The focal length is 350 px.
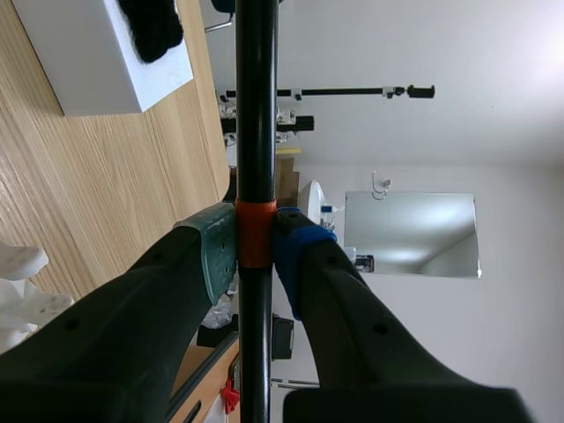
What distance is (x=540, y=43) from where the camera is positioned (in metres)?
1.448

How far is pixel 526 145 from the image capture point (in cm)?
218.1

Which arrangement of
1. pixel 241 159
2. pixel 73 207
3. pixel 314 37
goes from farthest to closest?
pixel 314 37
pixel 73 207
pixel 241 159

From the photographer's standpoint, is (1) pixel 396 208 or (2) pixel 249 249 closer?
(2) pixel 249 249

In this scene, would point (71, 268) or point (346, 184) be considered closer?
point (71, 268)

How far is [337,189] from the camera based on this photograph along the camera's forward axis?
2707 mm

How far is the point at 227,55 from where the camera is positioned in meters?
1.650

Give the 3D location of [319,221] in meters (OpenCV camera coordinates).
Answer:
(0.237, 0.089, 2.562)

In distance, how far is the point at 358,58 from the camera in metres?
1.640

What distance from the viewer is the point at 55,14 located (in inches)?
9.82

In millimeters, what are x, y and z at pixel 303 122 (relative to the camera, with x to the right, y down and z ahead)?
(86, -462, 1841)

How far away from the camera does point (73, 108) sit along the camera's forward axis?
0.294 meters

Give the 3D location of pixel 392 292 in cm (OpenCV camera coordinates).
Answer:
(74.1, 58.2, 242.5)

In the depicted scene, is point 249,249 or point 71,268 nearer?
point 249,249

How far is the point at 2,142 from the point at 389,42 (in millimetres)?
1603

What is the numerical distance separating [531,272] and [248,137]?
274.1 centimetres

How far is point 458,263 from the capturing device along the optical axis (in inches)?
94.68

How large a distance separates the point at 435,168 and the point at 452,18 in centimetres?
135.2

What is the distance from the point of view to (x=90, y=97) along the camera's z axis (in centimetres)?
28.4

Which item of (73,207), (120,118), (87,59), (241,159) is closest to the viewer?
(241,159)

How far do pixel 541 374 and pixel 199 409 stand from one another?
7.902 ft

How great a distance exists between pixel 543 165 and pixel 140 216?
9.180ft

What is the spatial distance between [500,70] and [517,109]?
37.0 centimetres
